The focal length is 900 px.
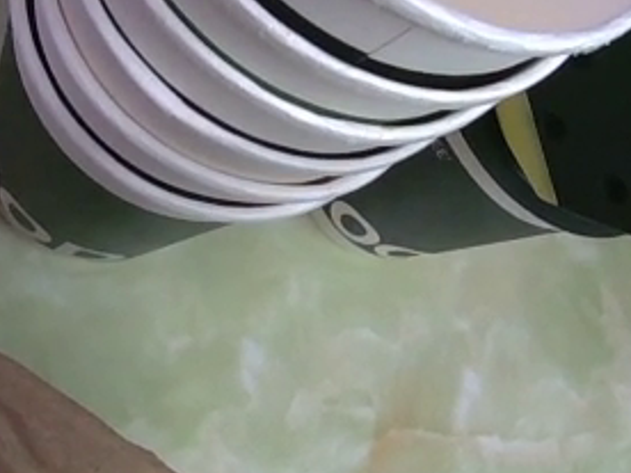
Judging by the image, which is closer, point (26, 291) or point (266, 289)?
point (26, 291)

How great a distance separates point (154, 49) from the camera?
0.14m

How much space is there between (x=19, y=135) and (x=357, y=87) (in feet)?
0.37

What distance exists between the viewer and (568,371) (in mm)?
360

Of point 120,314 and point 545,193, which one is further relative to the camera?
point 120,314

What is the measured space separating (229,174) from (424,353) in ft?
0.60

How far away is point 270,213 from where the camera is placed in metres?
0.18

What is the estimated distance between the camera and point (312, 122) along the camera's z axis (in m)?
0.13

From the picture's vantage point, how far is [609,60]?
0.17 meters

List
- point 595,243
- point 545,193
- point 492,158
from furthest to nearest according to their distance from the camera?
point 595,243
point 492,158
point 545,193

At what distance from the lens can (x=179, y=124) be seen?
144 millimetres

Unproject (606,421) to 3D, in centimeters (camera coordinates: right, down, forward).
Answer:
(11.9, 7.5, 36.4)

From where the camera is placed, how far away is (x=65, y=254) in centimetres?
27.2

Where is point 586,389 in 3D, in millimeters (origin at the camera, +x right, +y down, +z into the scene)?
(110, 62, 363)

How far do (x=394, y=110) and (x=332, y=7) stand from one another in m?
0.03

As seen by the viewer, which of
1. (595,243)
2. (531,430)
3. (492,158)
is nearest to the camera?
(492,158)

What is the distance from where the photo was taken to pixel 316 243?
0.32 m

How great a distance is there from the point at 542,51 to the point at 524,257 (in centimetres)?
25.9

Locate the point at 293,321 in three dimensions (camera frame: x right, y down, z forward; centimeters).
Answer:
(-0.7, 2.8, 30.6)

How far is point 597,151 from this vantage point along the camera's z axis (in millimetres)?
177

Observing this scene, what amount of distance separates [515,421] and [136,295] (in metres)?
0.15

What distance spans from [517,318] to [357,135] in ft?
0.77

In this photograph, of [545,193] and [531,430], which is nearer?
[545,193]
